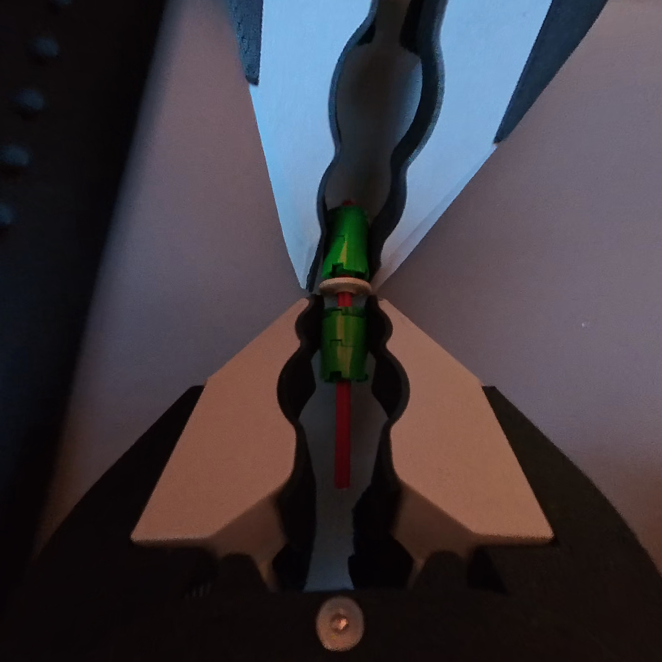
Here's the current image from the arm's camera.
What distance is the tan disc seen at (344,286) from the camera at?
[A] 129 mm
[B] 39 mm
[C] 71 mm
A
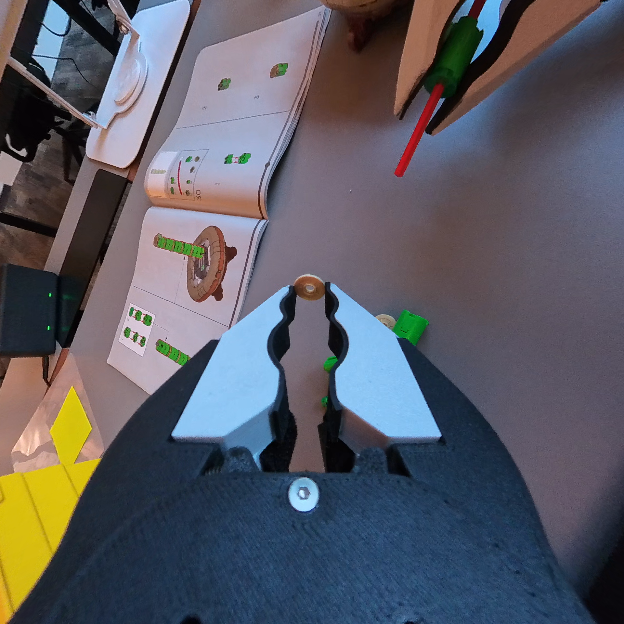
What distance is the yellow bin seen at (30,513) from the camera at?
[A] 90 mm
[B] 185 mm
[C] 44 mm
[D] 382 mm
B
